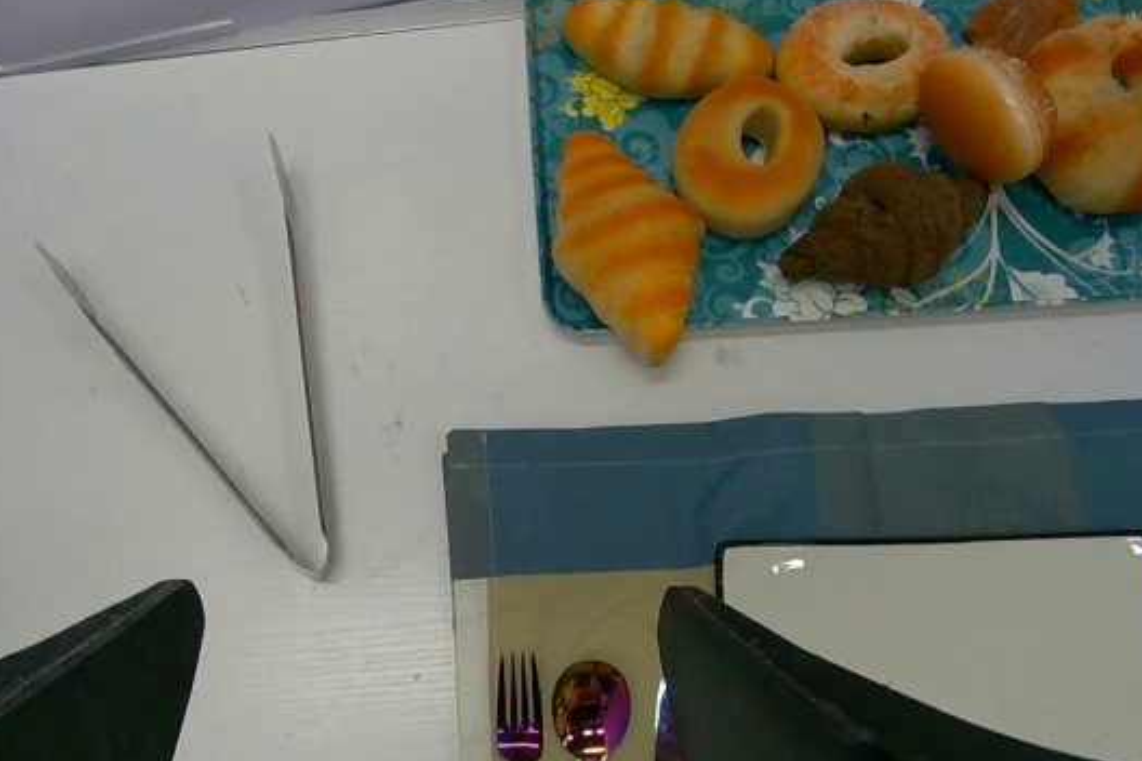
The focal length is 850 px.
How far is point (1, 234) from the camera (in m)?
0.56
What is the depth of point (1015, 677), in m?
0.41
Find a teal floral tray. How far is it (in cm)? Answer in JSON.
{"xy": [1034, 254], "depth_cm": 48.0}
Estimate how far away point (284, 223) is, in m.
0.54
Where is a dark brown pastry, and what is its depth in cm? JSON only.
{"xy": [898, 219], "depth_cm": 44.3}
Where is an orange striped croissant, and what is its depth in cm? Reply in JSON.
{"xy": [626, 251], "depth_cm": 44.8}
